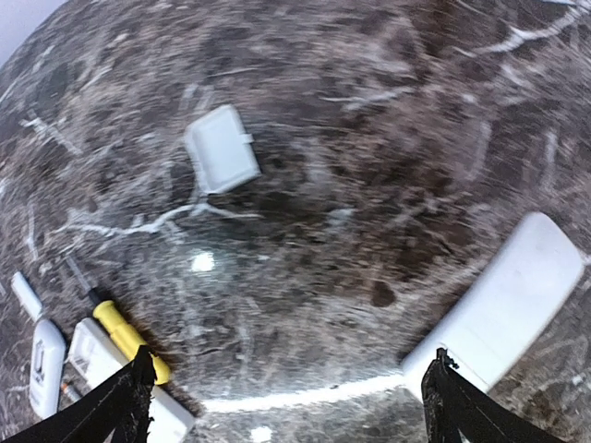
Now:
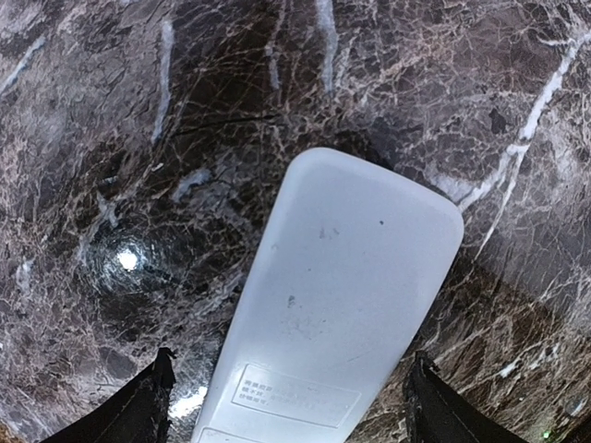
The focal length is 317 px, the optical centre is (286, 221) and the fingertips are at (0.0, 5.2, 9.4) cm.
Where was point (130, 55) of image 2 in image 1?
[466, 132]
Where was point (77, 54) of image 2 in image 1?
[436, 114]
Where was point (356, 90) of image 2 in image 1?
[555, 196]
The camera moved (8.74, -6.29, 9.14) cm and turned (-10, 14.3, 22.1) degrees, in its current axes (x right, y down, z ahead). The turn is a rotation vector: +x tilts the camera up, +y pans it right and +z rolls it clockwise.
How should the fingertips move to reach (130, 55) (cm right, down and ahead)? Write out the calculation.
In image 1: (466, 132)
Lens distortion: too large to triangulate
Estimated depth ≈ 8.6 cm
Right of the camera ≈ -5.1 cm
Down from the camera ≈ -5.5 cm
Offset = (right, down, depth) − fingertips = (-5.1, -5.5, 8.6) − (0.0, 5.2, 9.4) = (-5.1, -10.7, -0.8) cm
Between the fingers? no
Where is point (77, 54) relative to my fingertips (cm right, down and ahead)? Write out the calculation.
In image 1: (436, 114)
Lens distortion: too large to triangulate
Estimated depth ≈ 8.5 cm
Right of the camera ≈ -7.5 cm
Down from the camera ≈ -6.0 cm
Offset = (right, down, depth) − fingertips = (-7.5, -6.0, 8.5) − (0.0, 5.2, 9.4) = (-7.5, -11.2, -0.9) cm
Between the fingers? no
